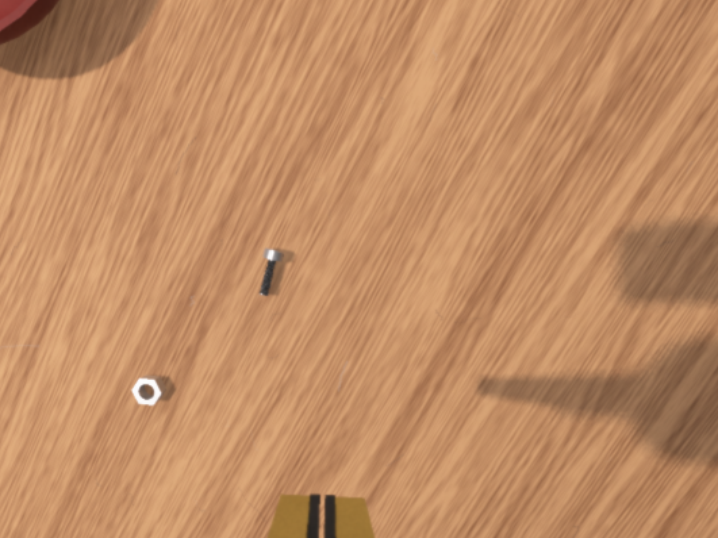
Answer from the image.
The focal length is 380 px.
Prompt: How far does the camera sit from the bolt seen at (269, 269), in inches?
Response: 7.0 inches

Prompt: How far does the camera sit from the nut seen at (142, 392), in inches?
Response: 7.5 inches

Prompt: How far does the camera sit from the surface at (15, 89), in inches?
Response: 7.0 inches

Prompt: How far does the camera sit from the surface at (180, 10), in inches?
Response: 6.7 inches

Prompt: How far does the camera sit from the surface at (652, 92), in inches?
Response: 6.5 inches

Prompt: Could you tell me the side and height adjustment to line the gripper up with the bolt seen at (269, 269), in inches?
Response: 1.0 inches left, then 2.1 inches up

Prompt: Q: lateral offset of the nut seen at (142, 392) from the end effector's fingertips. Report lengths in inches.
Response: 3.7 inches left

